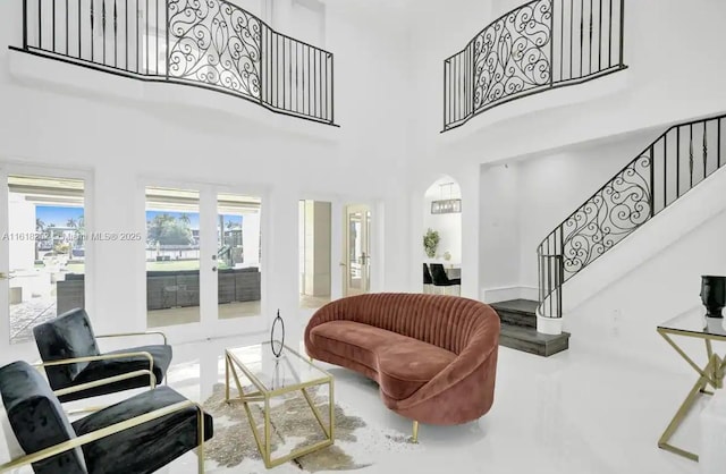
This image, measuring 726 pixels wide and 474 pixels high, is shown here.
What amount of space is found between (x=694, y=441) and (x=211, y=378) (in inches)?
159

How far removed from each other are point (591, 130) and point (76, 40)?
6.24 meters

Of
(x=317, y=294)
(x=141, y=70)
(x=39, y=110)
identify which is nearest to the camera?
(x=39, y=110)

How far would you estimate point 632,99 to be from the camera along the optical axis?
430 cm

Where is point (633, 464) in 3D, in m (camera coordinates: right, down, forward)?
(1.71, 1.44, 2.38)

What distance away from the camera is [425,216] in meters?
10.4

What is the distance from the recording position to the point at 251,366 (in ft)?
10.6

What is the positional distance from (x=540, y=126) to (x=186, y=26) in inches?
205

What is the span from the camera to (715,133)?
4996mm

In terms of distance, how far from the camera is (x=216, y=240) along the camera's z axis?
542cm

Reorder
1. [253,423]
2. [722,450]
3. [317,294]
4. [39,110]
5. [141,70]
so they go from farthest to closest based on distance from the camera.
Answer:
1. [317,294]
2. [141,70]
3. [39,110]
4. [253,423]
5. [722,450]

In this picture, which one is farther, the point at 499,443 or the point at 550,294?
the point at 550,294

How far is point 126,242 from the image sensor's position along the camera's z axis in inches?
181

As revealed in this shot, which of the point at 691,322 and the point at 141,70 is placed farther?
the point at 141,70

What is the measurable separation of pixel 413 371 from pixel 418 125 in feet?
17.7

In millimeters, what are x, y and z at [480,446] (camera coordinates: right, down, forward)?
(810, 1443, 2602)

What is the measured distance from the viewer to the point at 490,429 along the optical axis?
284 cm

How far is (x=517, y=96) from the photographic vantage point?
16.1 ft

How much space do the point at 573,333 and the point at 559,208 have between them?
2.28 m

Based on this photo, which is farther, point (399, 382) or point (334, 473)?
point (399, 382)

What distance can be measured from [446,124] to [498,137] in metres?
1.17

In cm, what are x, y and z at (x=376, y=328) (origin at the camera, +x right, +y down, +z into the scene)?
(14, 98, 404)

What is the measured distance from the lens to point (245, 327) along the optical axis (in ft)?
18.4
